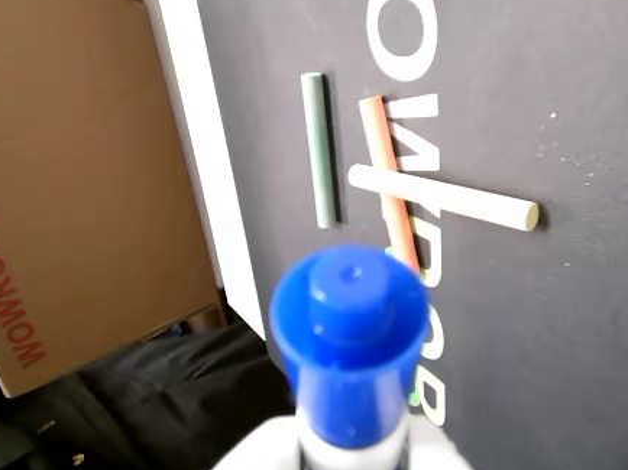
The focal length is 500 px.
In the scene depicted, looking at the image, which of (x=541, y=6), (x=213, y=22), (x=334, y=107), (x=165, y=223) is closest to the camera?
(x=541, y=6)

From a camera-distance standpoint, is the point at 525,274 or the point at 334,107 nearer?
the point at 525,274

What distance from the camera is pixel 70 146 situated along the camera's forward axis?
1.512 ft

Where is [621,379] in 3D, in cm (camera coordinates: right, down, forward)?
(9.5, 4.5, 15.0)

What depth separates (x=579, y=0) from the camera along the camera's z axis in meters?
0.121

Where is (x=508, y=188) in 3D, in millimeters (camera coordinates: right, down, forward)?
(65, -15, 162)

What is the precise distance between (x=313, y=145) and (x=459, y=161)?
0.295 ft

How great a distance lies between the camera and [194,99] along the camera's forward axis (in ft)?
1.279

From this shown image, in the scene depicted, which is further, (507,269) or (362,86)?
(362,86)

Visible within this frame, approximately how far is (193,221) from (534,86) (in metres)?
0.465

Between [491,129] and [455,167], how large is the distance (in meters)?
0.024

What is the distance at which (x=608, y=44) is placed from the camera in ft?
0.389

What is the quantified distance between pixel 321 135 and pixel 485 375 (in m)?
0.132

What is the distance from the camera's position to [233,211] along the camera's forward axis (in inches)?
15.88

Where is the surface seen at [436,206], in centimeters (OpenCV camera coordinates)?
(4.6, -1.1, 18.6)

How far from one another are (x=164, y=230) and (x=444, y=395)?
0.383m

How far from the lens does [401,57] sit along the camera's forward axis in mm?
184

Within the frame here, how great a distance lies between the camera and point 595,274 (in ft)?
0.475

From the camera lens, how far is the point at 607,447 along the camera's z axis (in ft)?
0.541

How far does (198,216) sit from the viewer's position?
0.564 metres

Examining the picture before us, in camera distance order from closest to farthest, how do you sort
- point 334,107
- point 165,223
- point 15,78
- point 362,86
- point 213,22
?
1. point 362,86
2. point 334,107
3. point 213,22
4. point 15,78
5. point 165,223

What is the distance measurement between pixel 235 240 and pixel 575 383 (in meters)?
0.304

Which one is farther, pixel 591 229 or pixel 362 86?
pixel 362 86
